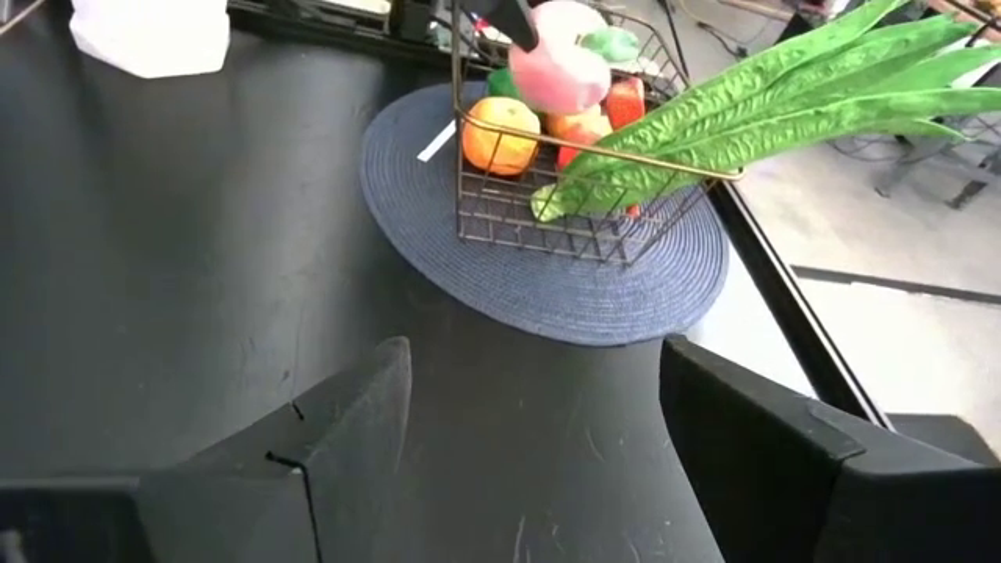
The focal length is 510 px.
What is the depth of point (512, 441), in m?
0.308
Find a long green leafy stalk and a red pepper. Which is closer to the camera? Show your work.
Long green leafy stalk: pixel (839, 88), depth ≈ 29.5 cm
Red pepper: pixel (623, 102), depth ≈ 38.9 cm
Comparison: 29.5 < 38.9
Closer to the camera: long green leafy stalk
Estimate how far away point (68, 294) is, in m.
0.293
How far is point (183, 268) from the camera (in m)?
0.327
